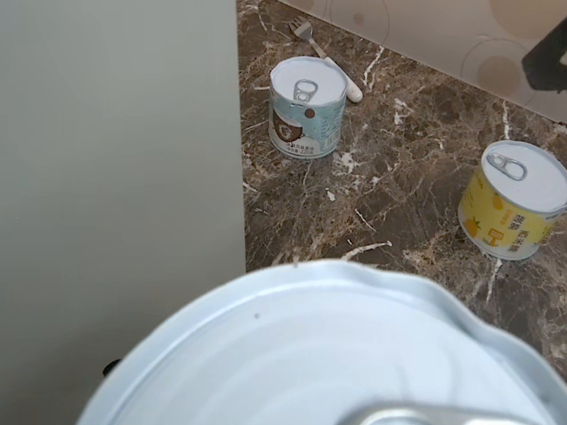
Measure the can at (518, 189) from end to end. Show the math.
True size ≈ 9.7 cm
Edges: (477, 244), (547, 151)
Apparent size = √((547 − 477)² + (244 − 151)²) = 116 px
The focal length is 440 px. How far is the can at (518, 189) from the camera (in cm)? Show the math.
Distance = focal length × true size / apparent size = 440 × 9.7 / 116 = 36.8 cm
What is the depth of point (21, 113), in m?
0.12
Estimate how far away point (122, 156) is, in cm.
14.8
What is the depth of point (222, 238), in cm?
21.0
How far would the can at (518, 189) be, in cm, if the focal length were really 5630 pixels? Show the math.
Distance = focal length × true size / apparent size = 5630 × 9.7 / 116 = 470.8 cm
